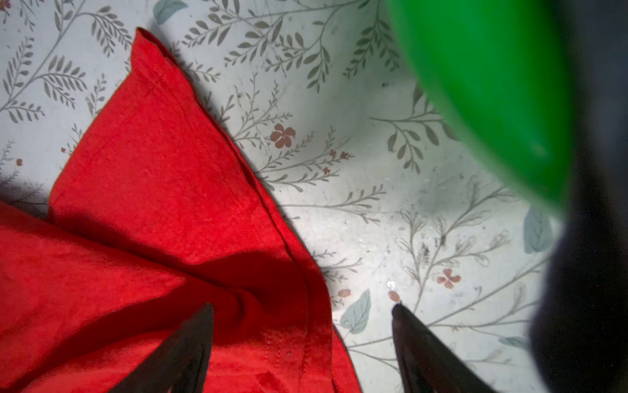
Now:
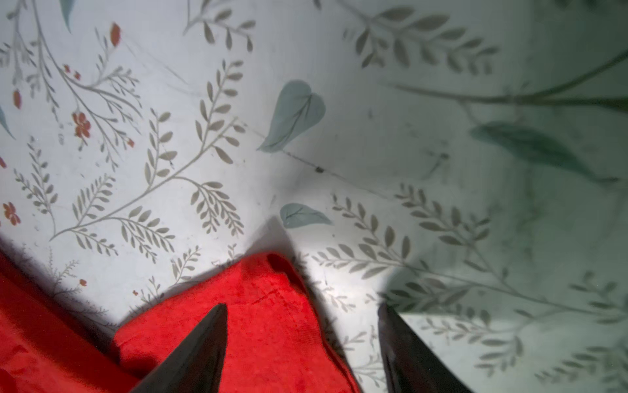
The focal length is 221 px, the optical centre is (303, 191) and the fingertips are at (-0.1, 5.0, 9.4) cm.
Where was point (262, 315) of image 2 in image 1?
[158, 111]
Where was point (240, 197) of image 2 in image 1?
[123, 10]
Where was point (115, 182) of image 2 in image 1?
[34, 41]
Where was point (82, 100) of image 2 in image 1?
out of view
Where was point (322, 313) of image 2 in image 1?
[200, 92]
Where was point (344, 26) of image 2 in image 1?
out of view
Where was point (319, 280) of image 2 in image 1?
[191, 62]
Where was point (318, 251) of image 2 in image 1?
[185, 35]
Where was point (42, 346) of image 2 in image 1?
out of view
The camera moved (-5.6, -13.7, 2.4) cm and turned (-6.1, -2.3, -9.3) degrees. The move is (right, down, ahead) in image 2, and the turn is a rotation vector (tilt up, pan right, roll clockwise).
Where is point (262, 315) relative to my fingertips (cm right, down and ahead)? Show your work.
Same point in image 1: (158, 111)
Lens distortion: small
With the camera's turn undone = (158, 111) rotated by (6.1, 2.3, 9.3) degrees = (180, 63)
Parallax in y = 63 - 315 = -252 px
Pixels from centre = 63 - 191 = -128 px
Depth = (focal length * move down - pixels from centre * move ahead) / parallax = (221 * (-13.7) - (-128) * 2.4) / (-252) = (-3027.7 - (-307.2)) / (-252) = -2720.5 / (-252) = 10.8 cm
Right of the camera ≈ -2.0 cm
Down from the camera ≈ 5.7 cm
Offset = (right, down, depth) - fingertips = (-2.0, 5.7, 10.8) - (-0.1, 5.0, 9.4) = (-1.9, 0.7, 1.4) cm
Between the fingers? maybe
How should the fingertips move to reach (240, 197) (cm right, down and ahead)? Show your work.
Same point in image 1: (123, 10)
Lens distortion: small
With the camera's turn undone = (123, 10) rotated by (6.1, 2.3, 9.3) degrees = (155, -56)
Parallax in y = -56 - 197 = -253 px
Pixels from centre = -56 - 191 = -247 px
Depth = (focal length * move down - pixels from centre * move ahead) / parallax = (221 * (-13.7) - (-247) * 2.4) / (-253) = (-3027.7 - (-592.8)) / (-253) = -2434.9 / (-253) = 9.6 cm
Right of the camera = (x - centre x) * depth / focal length = (240 - 303) * 9.6 / 221 = -2.7 cm
Down from the camera = (y - centre y) * depth / focal length = (197 - 191) * 9.6 / 221 = 0.3 cm
Offset = (right, down, depth) - fingertips = (-2.7, 0.3, 9.6) - (-0.1, 5.0, 9.4) = (-2.6, -4.7, 0.2) cm
Between the fingers? no
